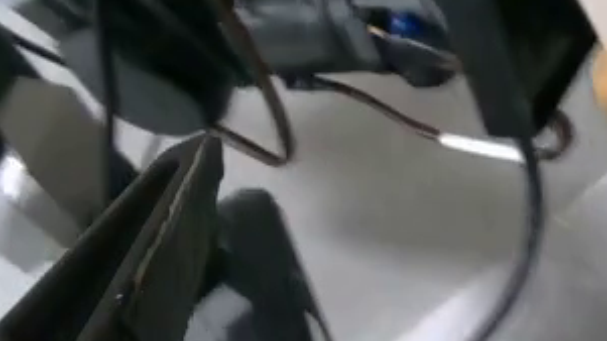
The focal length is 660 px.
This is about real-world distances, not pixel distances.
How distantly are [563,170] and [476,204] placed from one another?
12.9 cm

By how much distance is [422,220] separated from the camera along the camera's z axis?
877 mm

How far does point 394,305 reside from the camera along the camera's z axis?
0.984 meters

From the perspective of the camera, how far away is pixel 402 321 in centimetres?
100.9

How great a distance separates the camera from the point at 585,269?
84.8cm

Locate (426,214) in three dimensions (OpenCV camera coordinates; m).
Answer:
(0.165, 0.060, 0.869)

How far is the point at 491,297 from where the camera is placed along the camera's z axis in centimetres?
94.8

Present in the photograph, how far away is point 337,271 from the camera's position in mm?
926

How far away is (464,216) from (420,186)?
0.091m

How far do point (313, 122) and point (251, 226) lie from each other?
24.6cm

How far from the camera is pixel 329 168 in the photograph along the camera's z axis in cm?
80.6

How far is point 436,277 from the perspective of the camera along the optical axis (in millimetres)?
953

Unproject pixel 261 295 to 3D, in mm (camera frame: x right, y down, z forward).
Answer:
(-30, 93, 498)

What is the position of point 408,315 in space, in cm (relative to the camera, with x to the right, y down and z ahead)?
(16.2, 22.6, 99.9)

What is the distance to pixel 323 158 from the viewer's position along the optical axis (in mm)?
797
